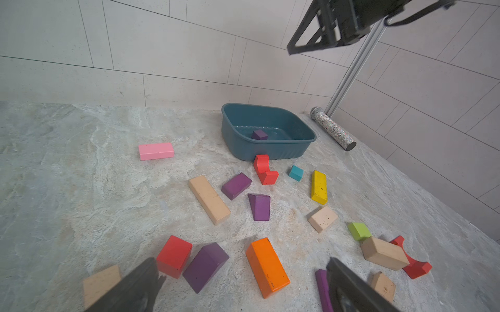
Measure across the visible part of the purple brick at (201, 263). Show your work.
Physical size ≈ 3.1 cm
Edge pixels: (194, 257), (214, 274)
Size in the image = sqrt((214 - 194)^2 + (274 - 257)^2) = 26 px
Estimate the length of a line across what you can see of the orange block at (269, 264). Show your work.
Physical size ≈ 3.7 cm
Edge pixels: (253, 273), (279, 260)
Size in the image = sqrt((279 - 253)^2 + (273 - 260)^2) = 29 px
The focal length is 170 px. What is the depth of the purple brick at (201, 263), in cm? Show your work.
Distance from the camera = focal length * physical size / size in the image = 170 * 3.1 / 26 = 20.3 cm
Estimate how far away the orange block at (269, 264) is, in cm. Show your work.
Distance from the camera = focal length * physical size / size in the image = 170 * 3.7 / 29 = 21.7 cm
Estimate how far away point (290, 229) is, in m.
0.304
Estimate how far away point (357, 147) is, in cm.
64.9
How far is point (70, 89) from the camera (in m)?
0.389
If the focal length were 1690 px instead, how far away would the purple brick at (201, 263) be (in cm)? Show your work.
Distance from the camera = focal length * physical size / size in the image = 1690 * 3.1 / 26 = 201.5 cm
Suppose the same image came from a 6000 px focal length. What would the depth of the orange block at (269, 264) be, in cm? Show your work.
Distance from the camera = focal length * physical size / size in the image = 6000 * 3.7 / 29 = 765.5 cm
